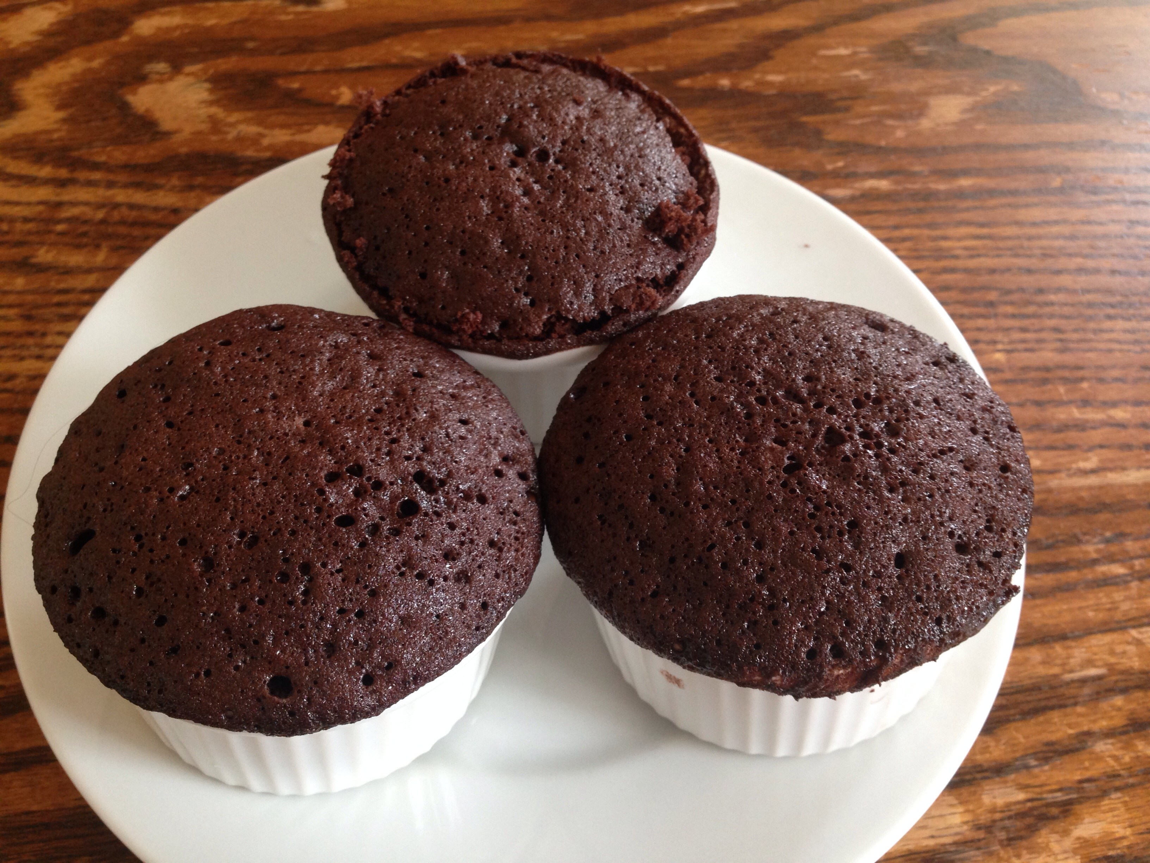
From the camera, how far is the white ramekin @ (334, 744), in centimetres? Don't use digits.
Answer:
twenty-seven centimetres
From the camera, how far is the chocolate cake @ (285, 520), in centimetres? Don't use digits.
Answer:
twenty-six centimetres
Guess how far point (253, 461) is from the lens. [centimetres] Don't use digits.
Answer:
twenty-seven centimetres
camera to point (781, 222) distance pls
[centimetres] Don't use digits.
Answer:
thirty-five centimetres
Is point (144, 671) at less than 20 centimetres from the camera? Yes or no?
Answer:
no
